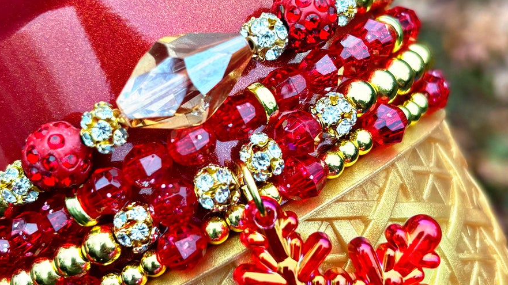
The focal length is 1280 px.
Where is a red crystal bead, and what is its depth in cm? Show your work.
Position in the image: (56, 156)
Edge pixels: (22, 155), (91, 157)
Apparent size = √((91 − 22)² + (157 − 155)²) = 69 px
Real size ≈ 1.1 cm
Distance = focal length × real size / apparent size = 1280 × 1.1 / 69 = 20.4 cm
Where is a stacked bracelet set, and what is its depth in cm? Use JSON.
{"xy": [199, 152], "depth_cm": 20.8}
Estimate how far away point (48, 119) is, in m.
0.21
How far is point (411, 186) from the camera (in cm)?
22.1
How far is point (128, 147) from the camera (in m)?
0.21
